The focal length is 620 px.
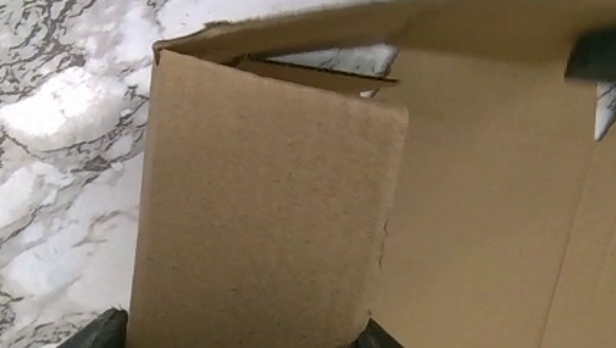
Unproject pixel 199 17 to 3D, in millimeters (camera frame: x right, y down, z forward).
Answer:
(-35, -49, 202)

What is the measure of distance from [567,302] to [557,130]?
0.069 m

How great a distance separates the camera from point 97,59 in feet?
0.646

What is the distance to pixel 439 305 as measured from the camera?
0.231 meters

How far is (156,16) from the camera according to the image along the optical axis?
199mm

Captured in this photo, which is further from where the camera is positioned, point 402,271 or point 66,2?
point 402,271

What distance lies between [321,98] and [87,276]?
0.132 metres

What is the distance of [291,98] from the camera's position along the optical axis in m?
0.112

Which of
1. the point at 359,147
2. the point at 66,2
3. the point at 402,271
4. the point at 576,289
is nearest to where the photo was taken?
the point at 359,147

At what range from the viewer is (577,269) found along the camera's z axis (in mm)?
247

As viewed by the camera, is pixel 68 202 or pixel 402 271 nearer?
pixel 68 202

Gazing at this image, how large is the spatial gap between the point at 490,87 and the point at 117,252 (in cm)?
14.1

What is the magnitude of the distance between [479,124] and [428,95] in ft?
0.074

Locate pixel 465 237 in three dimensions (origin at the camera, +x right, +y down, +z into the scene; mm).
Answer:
(57, 24, 232)

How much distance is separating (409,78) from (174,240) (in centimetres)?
12.5

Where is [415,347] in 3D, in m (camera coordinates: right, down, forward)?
(0.040, 0.065, 0.230)

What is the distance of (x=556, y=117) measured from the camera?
0.234 meters

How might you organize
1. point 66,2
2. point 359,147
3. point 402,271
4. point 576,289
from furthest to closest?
1. point 576,289
2. point 402,271
3. point 66,2
4. point 359,147

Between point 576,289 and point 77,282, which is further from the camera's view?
point 576,289

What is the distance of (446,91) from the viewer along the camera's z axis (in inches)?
8.75

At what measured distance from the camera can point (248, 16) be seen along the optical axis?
206 millimetres

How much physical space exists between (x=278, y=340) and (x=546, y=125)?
154mm

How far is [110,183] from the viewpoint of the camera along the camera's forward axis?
0.204 meters
